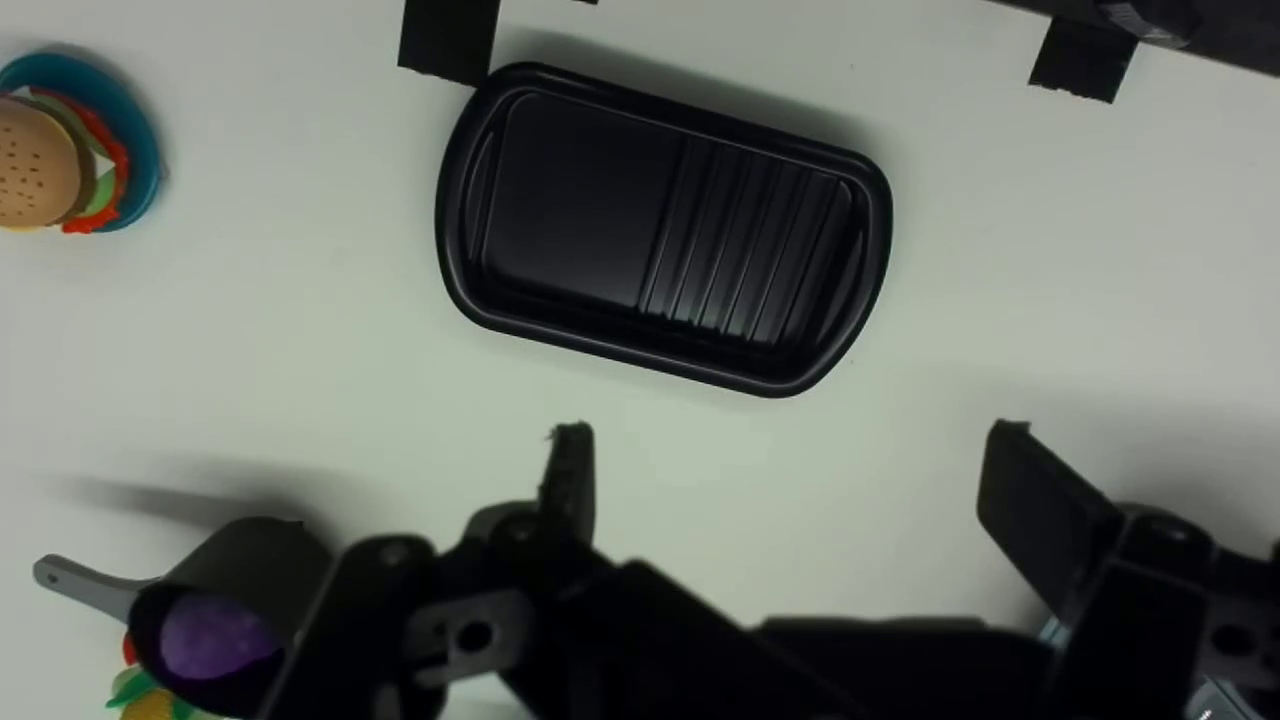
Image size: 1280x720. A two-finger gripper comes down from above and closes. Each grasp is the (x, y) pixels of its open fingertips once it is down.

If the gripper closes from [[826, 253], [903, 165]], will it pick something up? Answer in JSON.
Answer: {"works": false, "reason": "slips"}

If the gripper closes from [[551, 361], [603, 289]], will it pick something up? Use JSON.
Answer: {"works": true}

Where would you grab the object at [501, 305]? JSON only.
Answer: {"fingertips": [[626, 370], [643, 310]]}

